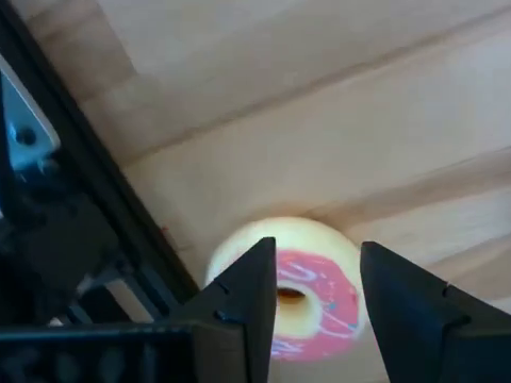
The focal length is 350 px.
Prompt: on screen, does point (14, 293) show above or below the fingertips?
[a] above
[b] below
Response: [b]

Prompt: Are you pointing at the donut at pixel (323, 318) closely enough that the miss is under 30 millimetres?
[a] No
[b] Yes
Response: [a]

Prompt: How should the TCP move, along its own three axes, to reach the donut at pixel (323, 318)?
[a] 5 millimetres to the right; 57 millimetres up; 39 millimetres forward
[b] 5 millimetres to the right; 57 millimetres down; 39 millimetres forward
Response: [b]

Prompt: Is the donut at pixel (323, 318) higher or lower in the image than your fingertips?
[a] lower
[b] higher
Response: [a]

